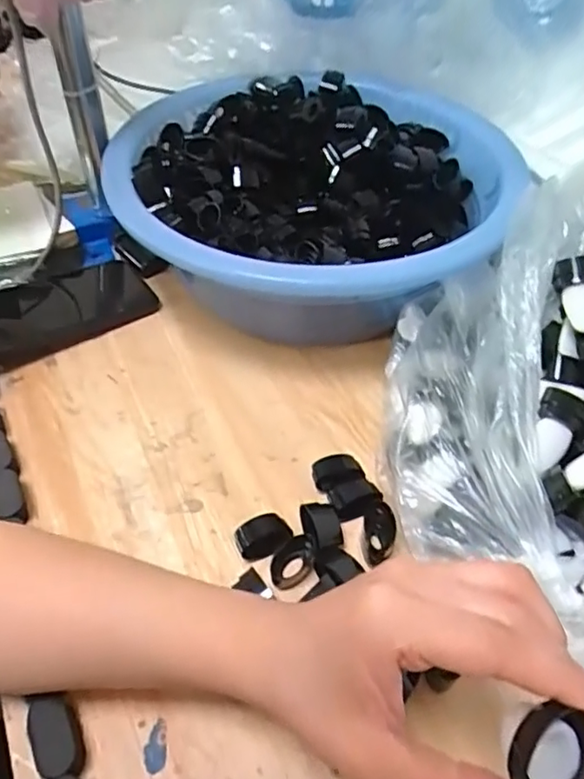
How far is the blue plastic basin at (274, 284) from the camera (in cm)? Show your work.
Edges: (100, 170), (530, 181)
True size: about 39.5 cm
Size in pixels = sqrt((530 - 100)^2 + (181 - 170)^2) = 430 px
Focal length: about 580 px
Depth = focal length * true size / size in pixels = 580 * 39.5 / 430 = 53.3 cm
